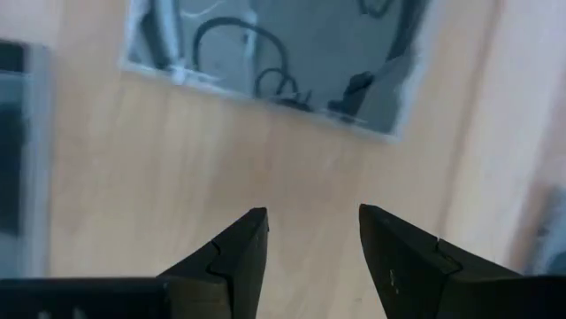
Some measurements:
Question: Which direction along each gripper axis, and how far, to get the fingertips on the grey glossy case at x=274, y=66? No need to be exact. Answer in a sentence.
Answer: Measured from the fingertips in the gripper frame, the grey glossy case at x=274, y=66 lies 0.02 m left, 0.05 m up and 0.04 m forward.

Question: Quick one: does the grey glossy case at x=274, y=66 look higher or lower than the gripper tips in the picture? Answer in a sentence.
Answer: In the picture, the grey glossy case at x=274, y=66 appears higher than the gripper tips.

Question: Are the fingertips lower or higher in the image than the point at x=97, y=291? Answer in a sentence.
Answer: The fingertips are higher in the image.

